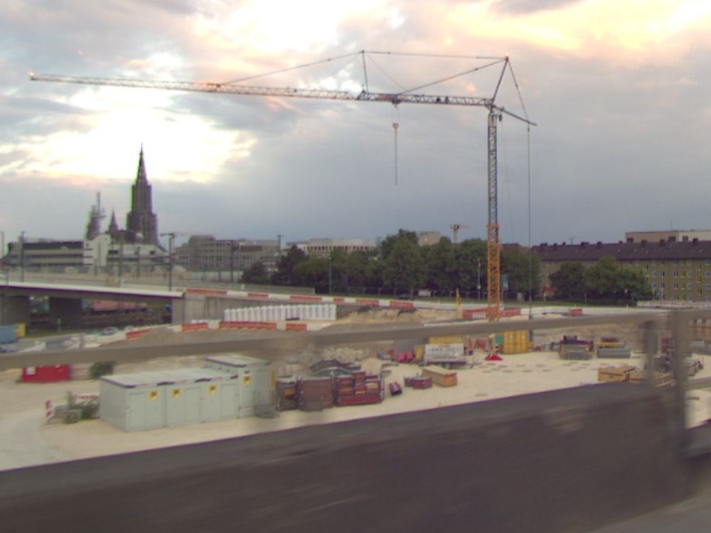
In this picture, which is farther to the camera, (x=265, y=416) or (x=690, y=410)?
(x=265, y=416)

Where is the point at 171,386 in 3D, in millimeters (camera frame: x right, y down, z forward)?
(-11594, 7466, 56408)

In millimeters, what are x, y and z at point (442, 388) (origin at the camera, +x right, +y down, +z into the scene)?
(6665, 8896, 63791)

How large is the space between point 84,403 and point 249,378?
714 inches

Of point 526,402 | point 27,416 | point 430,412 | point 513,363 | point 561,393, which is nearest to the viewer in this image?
point 430,412

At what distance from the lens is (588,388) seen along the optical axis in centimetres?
5596

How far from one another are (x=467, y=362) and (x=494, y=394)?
1369cm

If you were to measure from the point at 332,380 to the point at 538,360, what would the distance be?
19.7 metres

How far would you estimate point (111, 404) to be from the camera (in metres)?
57.8

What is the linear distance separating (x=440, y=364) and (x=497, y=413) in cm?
2446

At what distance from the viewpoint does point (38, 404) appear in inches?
3006

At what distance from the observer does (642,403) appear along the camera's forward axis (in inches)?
2056

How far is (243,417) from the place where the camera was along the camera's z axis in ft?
193

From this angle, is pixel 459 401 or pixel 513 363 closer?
pixel 459 401

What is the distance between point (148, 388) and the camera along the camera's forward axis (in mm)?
55587

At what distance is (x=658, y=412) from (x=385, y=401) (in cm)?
2017

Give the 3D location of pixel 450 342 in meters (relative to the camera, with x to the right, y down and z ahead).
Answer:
(8.59, 6.61, 74.66)

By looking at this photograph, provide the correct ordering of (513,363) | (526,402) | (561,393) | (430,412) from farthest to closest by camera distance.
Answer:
(513,363) → (561,393) → (526,402) → (430,412)

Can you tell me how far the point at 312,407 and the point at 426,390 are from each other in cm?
881

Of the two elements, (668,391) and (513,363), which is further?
(513,363)

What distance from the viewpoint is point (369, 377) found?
215ft

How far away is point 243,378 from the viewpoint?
5879cm

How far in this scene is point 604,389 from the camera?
55075mm
